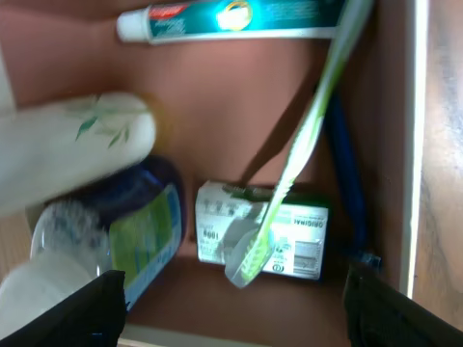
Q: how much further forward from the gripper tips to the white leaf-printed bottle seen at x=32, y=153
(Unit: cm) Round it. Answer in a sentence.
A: That'd be 4 cm.
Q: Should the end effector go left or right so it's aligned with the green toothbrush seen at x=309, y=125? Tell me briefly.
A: Hmm, right.
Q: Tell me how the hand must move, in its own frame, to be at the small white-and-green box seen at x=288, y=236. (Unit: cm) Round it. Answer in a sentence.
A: The TCP reaches the small white-and-green box seen at x=288, y=236 after a tool-frame translation of 4 cm right, 5 cm down and 9 cm forward.
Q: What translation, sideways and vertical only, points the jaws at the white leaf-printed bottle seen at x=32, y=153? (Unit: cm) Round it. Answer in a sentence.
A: Move the gripper 7 cm left and 3 cm up.
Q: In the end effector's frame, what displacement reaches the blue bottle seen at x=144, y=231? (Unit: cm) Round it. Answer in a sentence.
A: Measured from the fingertips in the end effector's frame, the blue bottle seen at x=144, y=231 lies 5 cm left, 4 cm down and 8 cm forward.
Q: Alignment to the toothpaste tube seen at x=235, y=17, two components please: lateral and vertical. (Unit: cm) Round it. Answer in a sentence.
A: Shift it 1 cm right and 7 cm up.
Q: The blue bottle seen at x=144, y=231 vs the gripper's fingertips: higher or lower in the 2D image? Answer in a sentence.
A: In the 2D image, the blue bottle seen at x=144, y=231 appears higher than the gripper's fingertips.
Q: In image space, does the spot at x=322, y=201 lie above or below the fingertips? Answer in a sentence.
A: The spot at x=322, y=201 appears above the fingertips in the photo.
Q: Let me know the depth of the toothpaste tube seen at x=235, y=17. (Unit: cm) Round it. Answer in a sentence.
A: Its depth is about 18 cm.
